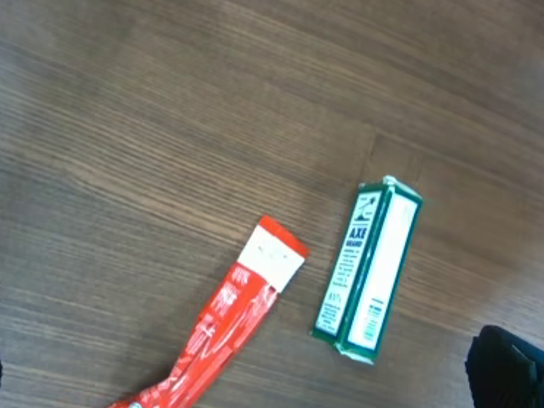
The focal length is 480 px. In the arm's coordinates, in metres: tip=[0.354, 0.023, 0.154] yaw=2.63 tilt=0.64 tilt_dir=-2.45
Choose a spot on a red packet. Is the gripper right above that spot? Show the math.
Red packet: at (212, 338)
Spot straight below the gripper: (153, 288)
Error right in the picture: about 0.031 m
Error up in the picture: about -0.025 m
Picture right, in the arm's axes = (cos(yaw), sin(yaw)) = (cos(2.63), sin(2.63)) = (-0.872, 0.490)
Picture up, in the arm's axes = (-sin(yaw), cos(yaw)) = (-0.490, -0.872)
Move = error right * picture right + error up * picture up = 0.031 * (-0.872, 0.490) + (-0.025) * (-0.490, -0.872) = (-0.015, 0.037) m
Goal = tip + move = (0.354, 0.023) + (-0.015, 0.037) = (0.339, 0.060) m
Length of the move = sqrt((-0.015)^2 + 0.037^2) = 0.040 m
Lined up (within 0.02 m)? 0.040 >= 0.02, so no
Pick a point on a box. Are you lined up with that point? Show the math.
Box: at (367, 272)
Spot straight below the gripper: (153, 288)
Error right in the picture: about 0.111 m
Error up in the picture: about 0.010 m
Picture right, in the arm's axes = (cos(yaw), sin(yaw)) = (cos(2.63), sin(2.63)) = (-0.872, 0.490)
Picture up, in the arm's axes = (-sin(yaw), cos(yaw)) = (-0.490, -0.872)
Move = error right * picture right + error up * picture up = 0.111 * (-0.872, 0.490) + 0.010 * (-0.490, -0.872) = (-0.102, 0.046) m
Goal = tip + move = (0.354, 0.023) + (-0.102, 0.046) = (0.252, 0.069) m
Length of the move = sqrt((-0.102)^2 + 0.046^2) = 0.112 m
Lined up (within 0.02 m)? 0.112 >= 0.02, so no
